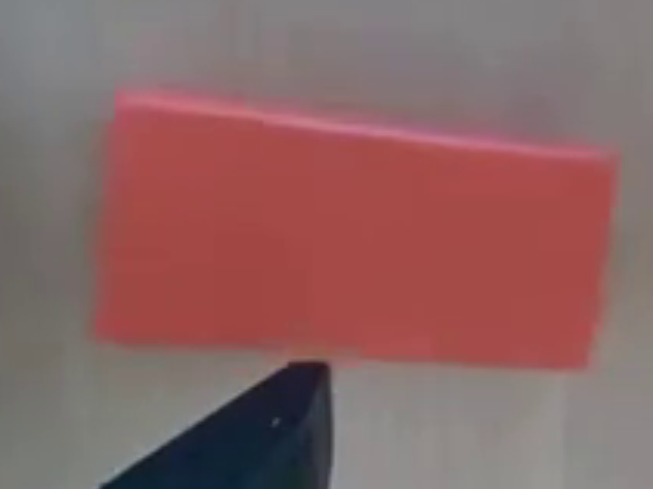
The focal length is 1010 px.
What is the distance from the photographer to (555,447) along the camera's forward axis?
14.3cm

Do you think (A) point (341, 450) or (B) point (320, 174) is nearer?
(B) point (320, 174)

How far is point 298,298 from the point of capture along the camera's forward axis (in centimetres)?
11.9

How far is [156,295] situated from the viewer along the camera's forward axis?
11.8cm

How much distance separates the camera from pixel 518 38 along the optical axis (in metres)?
0.128

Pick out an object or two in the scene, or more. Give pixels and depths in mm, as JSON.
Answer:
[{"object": "red block", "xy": [354, 233], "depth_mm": 118}]

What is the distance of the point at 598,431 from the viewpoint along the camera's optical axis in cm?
14.4

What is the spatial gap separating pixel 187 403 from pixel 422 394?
3.2cm

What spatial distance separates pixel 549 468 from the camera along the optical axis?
0.144 metres

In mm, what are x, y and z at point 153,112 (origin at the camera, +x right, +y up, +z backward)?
(-19, 15, -113)

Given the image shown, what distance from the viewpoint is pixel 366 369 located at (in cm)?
13.7

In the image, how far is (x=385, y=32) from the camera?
0.126m

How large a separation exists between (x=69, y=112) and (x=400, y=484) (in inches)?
2.64

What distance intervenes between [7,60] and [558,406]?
0.086 meters

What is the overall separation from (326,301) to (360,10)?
37 millimetres

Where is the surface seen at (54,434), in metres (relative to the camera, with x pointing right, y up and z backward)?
(-0.034, -0.025, -0.135)

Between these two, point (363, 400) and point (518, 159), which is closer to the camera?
point (518, 159)
